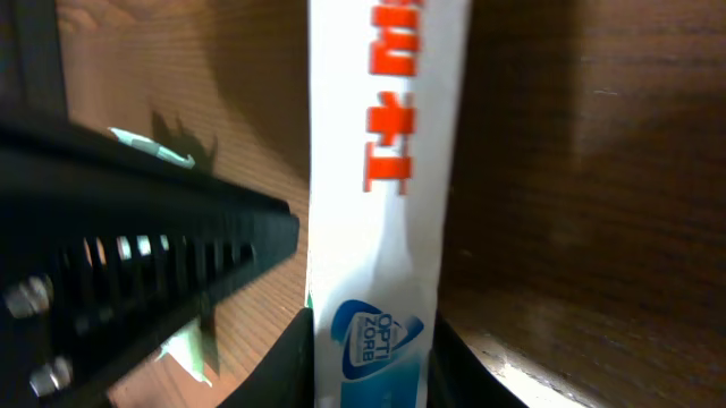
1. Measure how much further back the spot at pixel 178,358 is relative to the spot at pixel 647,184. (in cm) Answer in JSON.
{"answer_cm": 13.1}
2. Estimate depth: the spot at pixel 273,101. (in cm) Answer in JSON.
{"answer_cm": 14.1}
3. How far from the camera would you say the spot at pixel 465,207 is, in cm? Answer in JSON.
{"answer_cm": 9.5}
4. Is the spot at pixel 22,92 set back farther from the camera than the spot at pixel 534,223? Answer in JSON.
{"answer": true}
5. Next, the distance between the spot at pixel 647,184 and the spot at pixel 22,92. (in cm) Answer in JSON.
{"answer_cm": 44.2}
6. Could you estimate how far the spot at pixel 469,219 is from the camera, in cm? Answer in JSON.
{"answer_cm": 9.5}
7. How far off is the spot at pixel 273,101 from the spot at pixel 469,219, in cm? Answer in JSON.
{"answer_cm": 8.8}
